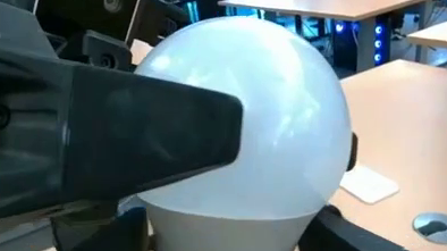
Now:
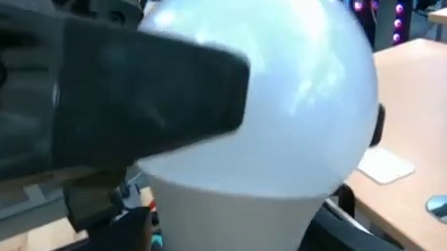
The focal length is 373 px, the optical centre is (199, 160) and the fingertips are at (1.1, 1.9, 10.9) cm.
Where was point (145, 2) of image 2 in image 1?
[131, 44]
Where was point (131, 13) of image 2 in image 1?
[120, 54]
